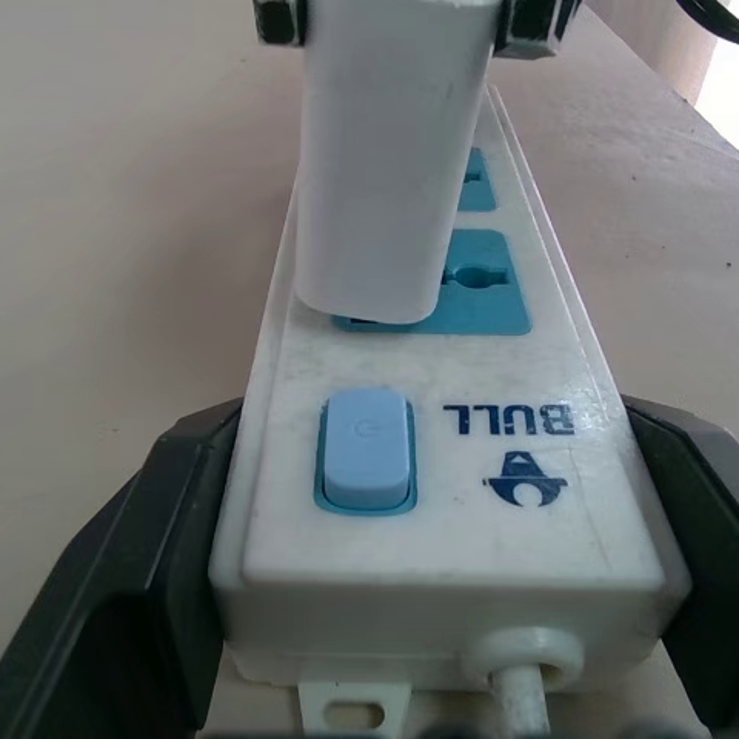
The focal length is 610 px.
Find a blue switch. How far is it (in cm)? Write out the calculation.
Pixel: (368, 450)
Opposite edges: (319, 451), (411, 451)
Size in the image = 411 - 319 = 92 px
True size ≈ 1.2 cm
Distance = focal length * true size / size in the image = 610 * 1.2 / 92 = 8.0 cm
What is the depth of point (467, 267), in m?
0.116
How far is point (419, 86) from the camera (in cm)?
7.6
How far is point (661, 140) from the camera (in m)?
0.244
